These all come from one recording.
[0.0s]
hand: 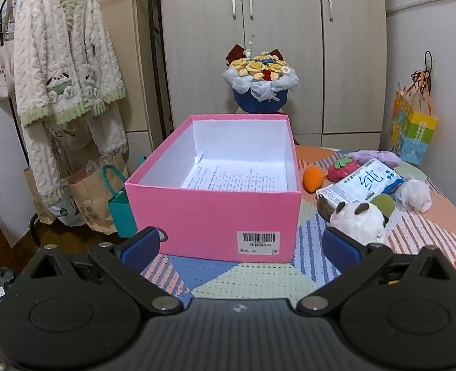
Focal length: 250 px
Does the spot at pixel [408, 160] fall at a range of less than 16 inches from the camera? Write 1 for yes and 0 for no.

0

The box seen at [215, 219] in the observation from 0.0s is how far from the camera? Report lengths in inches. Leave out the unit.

11.0

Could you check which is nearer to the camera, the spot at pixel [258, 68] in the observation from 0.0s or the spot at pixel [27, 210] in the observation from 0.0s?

spot at pixel [258, 68] in the observation from 0.0s

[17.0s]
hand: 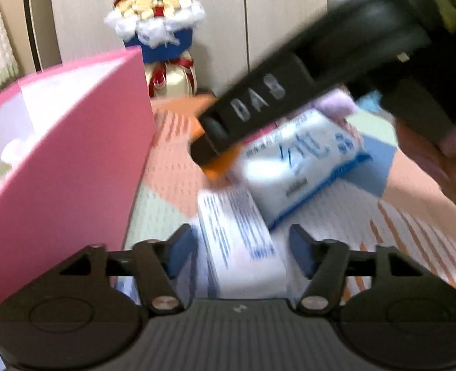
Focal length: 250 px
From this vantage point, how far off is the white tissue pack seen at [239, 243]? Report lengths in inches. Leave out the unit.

5.6

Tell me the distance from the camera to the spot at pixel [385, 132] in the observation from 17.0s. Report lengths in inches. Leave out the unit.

12.0

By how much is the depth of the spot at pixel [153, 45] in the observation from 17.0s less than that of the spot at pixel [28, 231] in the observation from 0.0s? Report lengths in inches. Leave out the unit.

26.5

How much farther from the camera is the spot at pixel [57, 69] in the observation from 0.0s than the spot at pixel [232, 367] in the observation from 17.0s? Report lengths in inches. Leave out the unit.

26.8

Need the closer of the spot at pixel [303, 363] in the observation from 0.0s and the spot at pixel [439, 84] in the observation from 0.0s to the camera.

spot at pixel [303, 363] in the observation from 0.0s

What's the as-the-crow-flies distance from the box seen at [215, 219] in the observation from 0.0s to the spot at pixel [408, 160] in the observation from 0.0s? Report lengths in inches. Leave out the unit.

32.4

